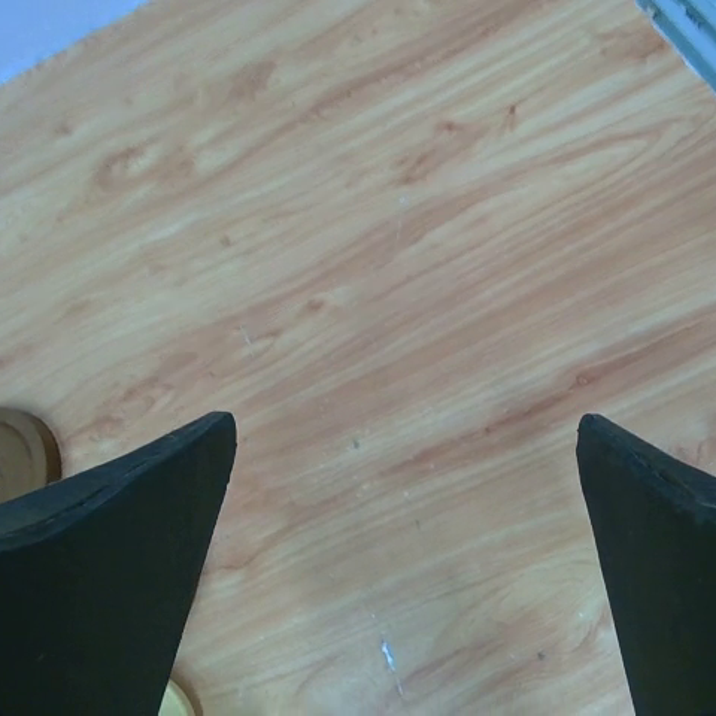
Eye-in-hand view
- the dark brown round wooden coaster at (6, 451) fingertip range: 0.324 m.
